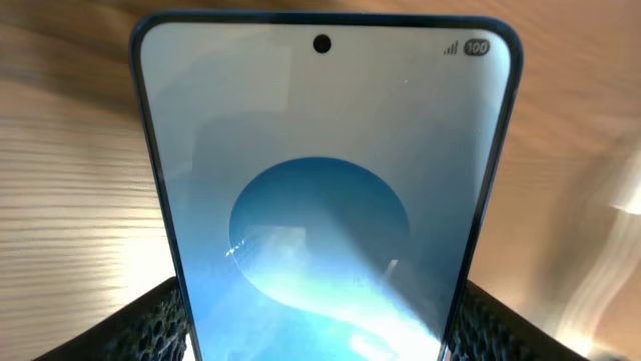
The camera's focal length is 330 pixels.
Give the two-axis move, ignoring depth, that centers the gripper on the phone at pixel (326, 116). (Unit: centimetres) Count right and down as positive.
(0.1, -5.4)

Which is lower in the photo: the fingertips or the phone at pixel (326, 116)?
the fingertips

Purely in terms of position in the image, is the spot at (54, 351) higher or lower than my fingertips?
lower

